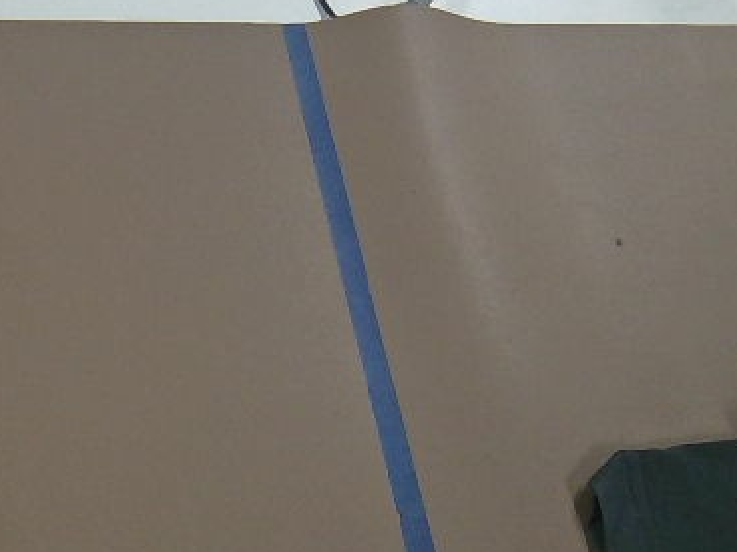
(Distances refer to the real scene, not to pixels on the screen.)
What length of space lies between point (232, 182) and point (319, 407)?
0.09m

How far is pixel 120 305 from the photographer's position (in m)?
0.32

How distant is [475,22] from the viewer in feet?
1.40

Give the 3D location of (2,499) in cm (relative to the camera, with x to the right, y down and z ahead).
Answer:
(-11.3, 6.9, 28.0)

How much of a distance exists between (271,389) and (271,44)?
15.2 cm

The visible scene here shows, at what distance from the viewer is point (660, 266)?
1.298ft

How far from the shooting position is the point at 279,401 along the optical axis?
12.59 inches

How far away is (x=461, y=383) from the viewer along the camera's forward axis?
343mm

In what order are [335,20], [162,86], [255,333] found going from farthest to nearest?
1. [335,20]
2. [162,86]
3. [255,333]

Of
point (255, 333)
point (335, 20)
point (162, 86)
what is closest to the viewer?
point (255, 333)

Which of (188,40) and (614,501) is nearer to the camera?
(614,501)

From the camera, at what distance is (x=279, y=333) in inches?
13.05

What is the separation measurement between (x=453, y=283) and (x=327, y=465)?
0.297 ft

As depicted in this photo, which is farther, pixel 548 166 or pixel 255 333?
pixel 548 166

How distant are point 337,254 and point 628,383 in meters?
0.12

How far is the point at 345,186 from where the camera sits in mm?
367

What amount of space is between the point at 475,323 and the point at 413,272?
3.1 centimetres

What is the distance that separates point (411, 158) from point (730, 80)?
0.18 metres

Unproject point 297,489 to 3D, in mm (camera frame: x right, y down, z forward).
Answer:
(-24, 72, 308)

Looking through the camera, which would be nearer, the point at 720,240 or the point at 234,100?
the point at 234,100

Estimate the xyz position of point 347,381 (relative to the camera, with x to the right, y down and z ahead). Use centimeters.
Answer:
(-0.8, 3.8, 33.1)

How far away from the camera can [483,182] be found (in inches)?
15.26

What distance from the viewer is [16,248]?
31.9cm
